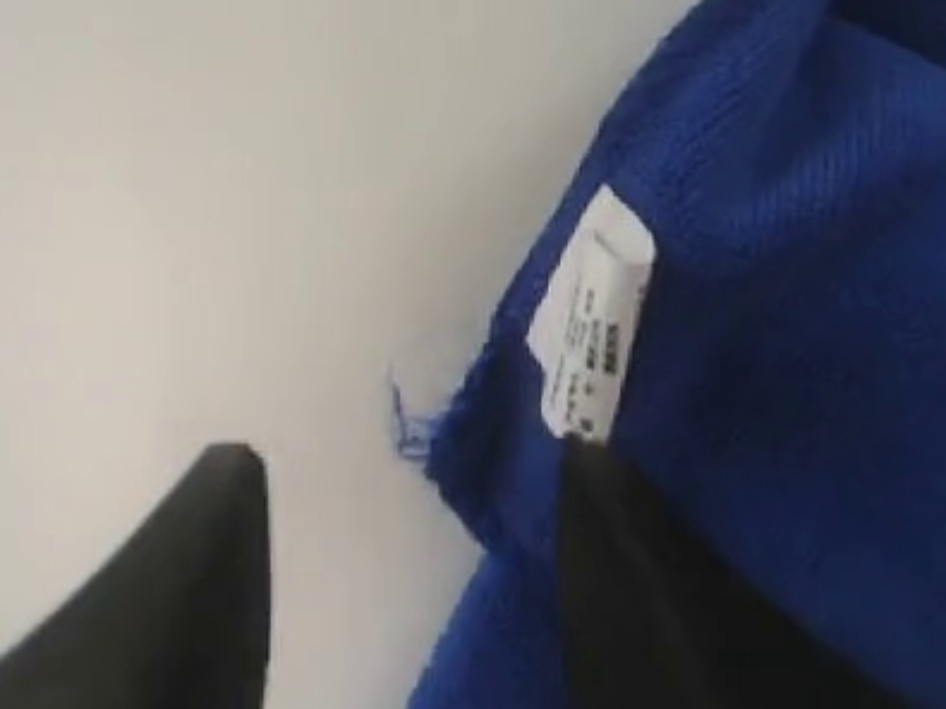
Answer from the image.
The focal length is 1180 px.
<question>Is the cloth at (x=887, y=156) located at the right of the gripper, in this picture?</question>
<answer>yep</answer>
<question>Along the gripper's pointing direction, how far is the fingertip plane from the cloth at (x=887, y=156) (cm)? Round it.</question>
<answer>5 centimeters</answer>
